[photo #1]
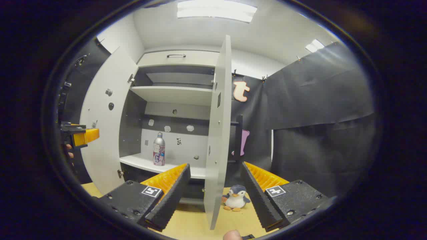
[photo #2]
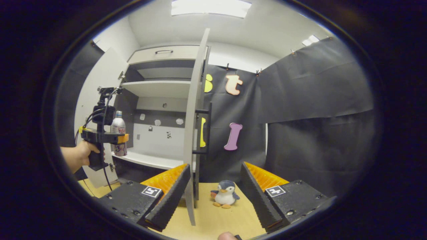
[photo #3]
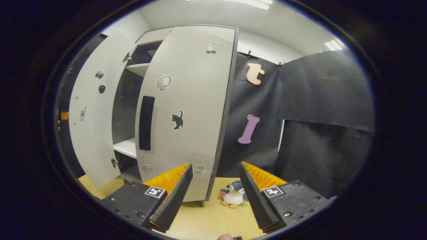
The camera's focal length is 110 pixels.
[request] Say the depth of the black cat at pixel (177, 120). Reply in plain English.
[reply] Maybe 304 mm.
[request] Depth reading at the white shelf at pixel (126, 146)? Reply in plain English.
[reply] The camera is 389 mm from the white shelf at pixel (126, 146).
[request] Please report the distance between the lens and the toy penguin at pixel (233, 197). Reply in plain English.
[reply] The toy penguin at pixel (233, 197) sits about 462 mm away.
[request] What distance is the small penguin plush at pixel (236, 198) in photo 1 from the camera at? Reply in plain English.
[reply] Maybe 475 mm.
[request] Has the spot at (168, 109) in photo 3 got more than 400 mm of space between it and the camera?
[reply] No
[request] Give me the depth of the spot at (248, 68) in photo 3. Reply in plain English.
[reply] The spot at (248, 68) in photo 3 sits about 886 mm away.
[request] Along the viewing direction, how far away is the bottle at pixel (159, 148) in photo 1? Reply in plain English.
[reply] About 461 mm.
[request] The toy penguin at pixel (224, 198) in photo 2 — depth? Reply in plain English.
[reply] Approximately 488 mm.
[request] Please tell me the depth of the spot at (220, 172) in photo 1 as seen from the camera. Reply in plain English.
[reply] It's roughly 194 mm from the lens.
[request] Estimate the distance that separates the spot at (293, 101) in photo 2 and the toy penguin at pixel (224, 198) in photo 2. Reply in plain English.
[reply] I get 911 mm.
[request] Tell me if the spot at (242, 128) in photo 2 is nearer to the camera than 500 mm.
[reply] No
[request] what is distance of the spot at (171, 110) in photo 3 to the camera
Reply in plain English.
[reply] The camera is 295 mm from the spot at (171, 110) in photo 3.
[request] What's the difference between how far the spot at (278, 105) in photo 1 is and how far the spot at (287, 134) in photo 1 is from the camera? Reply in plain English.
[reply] The spot at (278, 105) in photo 1 is farther by 137 mm.
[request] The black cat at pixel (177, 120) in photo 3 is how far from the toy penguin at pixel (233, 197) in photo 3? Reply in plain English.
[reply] Best guess: 572 mm.
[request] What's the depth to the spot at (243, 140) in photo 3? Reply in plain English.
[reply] About 927 mm from the camera.
